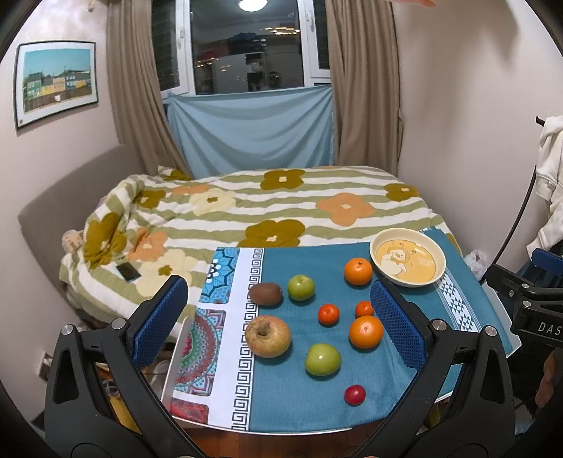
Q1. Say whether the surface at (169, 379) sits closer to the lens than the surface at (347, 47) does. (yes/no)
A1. yes

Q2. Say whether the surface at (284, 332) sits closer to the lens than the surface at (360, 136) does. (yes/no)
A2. yes

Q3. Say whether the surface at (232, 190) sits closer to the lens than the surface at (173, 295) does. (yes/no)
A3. no

